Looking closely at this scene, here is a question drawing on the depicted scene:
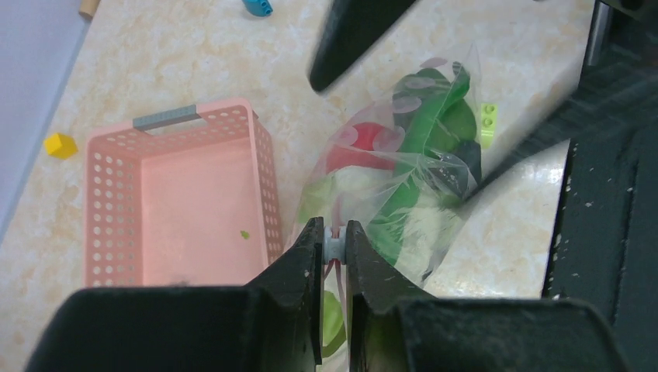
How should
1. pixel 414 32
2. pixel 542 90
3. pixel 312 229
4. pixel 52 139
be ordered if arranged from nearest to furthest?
pixel 312 229, pixel 542 90, pixel 414 32, pixel 52 139

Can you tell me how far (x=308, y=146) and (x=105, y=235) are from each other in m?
0.26

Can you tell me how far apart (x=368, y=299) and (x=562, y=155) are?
0.40 metres

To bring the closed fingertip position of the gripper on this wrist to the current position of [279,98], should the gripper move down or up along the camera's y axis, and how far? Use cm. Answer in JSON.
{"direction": "up", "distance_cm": 13.7}

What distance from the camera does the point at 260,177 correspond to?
1.164 ft

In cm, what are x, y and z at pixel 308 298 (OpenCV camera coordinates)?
(-0.6, 2.5, 7.5)

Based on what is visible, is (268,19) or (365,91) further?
(268,19)

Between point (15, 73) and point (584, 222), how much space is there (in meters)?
0.77

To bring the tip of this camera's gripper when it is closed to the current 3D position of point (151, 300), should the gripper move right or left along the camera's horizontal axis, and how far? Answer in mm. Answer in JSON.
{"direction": "left", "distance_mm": 18}

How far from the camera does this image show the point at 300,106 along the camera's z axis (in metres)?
0.44

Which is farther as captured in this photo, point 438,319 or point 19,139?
point 19,139

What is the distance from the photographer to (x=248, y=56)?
469 mm

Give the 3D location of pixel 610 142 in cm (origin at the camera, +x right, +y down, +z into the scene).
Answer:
(30.3, -4.8, 36.4)

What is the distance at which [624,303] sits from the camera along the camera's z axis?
0.33m

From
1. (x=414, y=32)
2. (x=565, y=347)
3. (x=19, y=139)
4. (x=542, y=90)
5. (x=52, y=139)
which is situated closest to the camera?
(x=565, y=347)

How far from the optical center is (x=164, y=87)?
0.48m

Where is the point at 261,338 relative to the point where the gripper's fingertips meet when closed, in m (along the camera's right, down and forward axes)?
(-0.009, -0.001, -0.108)

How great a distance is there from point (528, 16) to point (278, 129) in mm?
343

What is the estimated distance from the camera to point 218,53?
18.84 inches

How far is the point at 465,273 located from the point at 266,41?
397mm

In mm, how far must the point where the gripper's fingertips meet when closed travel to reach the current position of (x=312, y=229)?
22

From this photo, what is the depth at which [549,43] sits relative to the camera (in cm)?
39.9

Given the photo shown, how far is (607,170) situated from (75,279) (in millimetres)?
673

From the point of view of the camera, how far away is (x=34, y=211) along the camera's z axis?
48.5cm

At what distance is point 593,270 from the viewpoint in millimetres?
345

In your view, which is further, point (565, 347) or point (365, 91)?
point (365, 91)

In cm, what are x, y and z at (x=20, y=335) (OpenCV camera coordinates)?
(-42.6, 20.2, 45.2)
